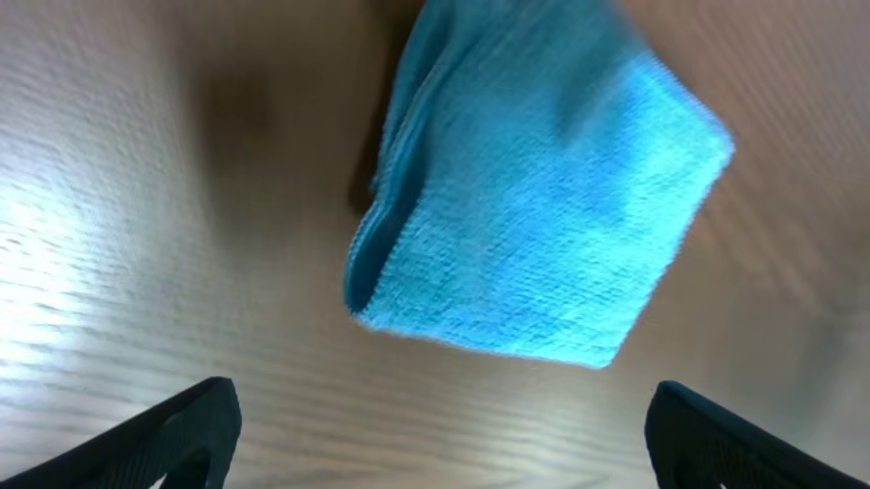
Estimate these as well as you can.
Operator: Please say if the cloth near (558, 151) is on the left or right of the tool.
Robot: Right, I think.
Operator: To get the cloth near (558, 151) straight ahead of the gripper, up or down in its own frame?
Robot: Move up.
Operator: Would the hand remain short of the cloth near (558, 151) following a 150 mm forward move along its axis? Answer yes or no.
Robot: No.
